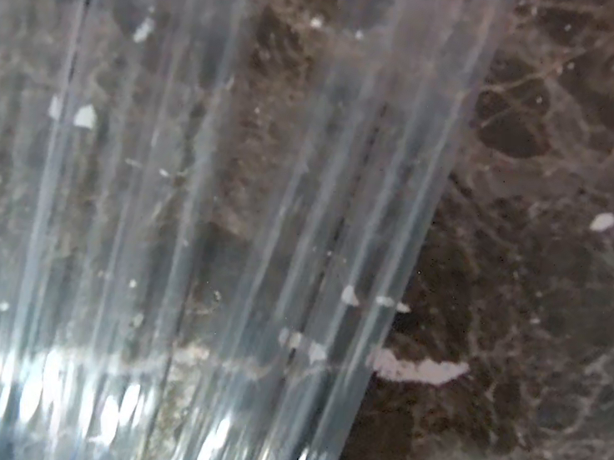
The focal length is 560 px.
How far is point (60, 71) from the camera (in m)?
0.105
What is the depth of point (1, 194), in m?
0.110
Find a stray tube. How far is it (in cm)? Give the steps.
Pixel: (264, 437)
Opposite edges: (247, 271), (388, 328)
Apparent span = √((388 − 247)² + (328 − 271)²) = 152 px
Actual span ≈ 3.0 cm
Distance from the camera = focal length × actual span ÷ apparent span = 560 × 3.0 ÷ 152 = 11.1 cm
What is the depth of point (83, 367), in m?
0.116
